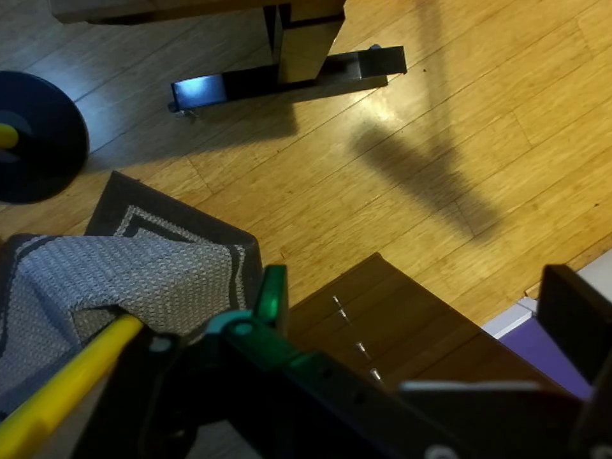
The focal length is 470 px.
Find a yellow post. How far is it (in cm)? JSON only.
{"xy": [14, 440], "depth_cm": 62.7}
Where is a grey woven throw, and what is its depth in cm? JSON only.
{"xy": [167, 268], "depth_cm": 123.2}
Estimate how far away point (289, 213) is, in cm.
141.7
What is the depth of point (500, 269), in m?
1.507
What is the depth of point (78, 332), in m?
1.176
